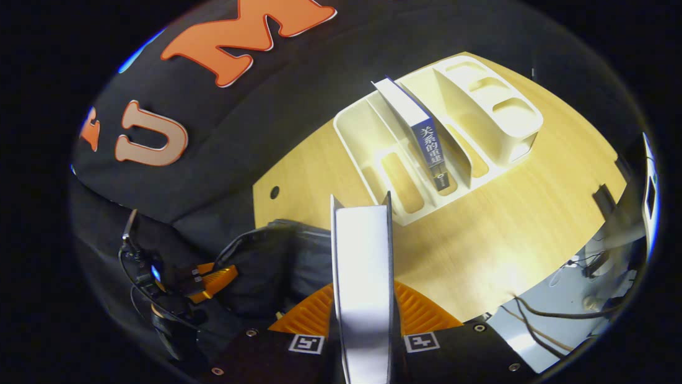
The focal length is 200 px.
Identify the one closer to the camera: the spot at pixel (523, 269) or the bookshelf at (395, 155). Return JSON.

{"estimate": "spot at pixel (523, 269)"}

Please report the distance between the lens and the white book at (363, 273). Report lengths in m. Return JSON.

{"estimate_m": 0.108}

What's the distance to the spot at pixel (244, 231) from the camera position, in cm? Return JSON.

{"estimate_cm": 76.6}

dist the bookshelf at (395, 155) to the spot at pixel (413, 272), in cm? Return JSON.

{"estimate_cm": 30.7}

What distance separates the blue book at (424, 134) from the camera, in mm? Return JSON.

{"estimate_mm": 217}

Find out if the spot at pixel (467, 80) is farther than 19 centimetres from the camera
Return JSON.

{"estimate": true}

